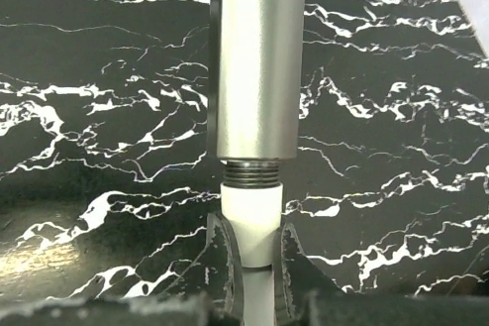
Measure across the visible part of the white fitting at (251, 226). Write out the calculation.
Physical size ≈ 2.8 cm
Edges: (251, 189), (251, 267)
Size in the image = 267 - 189 = 78 px
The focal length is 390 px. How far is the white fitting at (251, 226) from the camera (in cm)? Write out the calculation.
Distance = focal length · physical size / size in the image = 390 · 2.8 / 78 = 14.0 cm
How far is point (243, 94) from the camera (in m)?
0.125
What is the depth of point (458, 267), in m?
0.376
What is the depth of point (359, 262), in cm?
33.6
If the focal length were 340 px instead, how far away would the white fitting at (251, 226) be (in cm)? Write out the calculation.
Distance = focal length · physical size / size in the image = 340 · 2.8 / 78 = 12.2 cm
